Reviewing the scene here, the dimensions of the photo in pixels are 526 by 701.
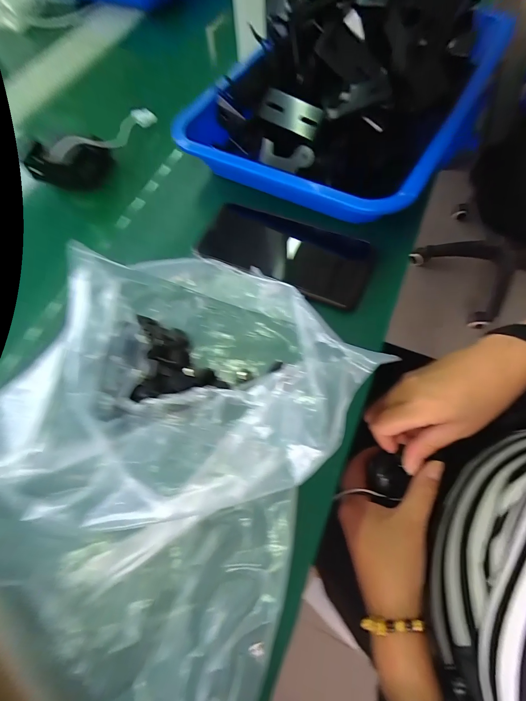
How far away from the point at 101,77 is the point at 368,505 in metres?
0.822

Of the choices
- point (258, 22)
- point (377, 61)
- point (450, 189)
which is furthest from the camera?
point (450, 189)

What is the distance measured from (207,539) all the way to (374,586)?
150 millimetres

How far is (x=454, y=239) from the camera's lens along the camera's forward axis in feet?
4.127

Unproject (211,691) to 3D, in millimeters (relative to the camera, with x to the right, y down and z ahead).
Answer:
(-28, 188, 173)

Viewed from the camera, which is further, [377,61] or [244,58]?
[244,58]

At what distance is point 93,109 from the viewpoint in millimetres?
639

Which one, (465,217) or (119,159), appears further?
(465,217)

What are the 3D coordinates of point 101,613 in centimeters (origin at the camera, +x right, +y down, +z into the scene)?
(-9.8, 16.0, 19.0)

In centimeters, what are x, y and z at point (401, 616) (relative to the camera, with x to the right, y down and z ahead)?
(10.3, 19.8, 23.3)

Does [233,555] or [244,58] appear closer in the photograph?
[233,555]

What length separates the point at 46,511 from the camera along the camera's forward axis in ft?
0.602

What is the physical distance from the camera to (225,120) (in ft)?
1.175

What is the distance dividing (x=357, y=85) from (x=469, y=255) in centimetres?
103.8

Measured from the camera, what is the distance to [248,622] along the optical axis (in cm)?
18.5

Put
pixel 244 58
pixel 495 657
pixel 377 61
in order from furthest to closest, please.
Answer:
1. pixel 244 58
2. pixel 377 61
3. pixel 495 657

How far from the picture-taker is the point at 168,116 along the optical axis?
670 millimetres

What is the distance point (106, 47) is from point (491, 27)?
586 millimetres

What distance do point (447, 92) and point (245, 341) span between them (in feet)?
1.011

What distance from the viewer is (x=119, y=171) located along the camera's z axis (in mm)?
414

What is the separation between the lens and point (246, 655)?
181mm

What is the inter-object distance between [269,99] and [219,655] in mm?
421

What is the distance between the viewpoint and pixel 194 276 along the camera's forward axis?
28.5cm
